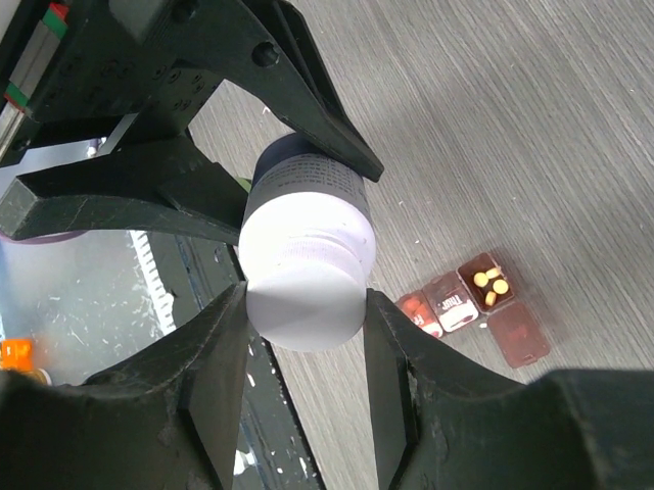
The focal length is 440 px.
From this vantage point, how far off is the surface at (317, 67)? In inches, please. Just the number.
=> 7.4
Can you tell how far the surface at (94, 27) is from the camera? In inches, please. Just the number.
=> 4.2
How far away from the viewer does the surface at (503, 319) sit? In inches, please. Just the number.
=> 12.0
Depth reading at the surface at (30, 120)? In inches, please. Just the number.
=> 5.0
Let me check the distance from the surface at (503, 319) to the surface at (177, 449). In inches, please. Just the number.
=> 10.8
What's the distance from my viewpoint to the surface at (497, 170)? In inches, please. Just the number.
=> 12.9
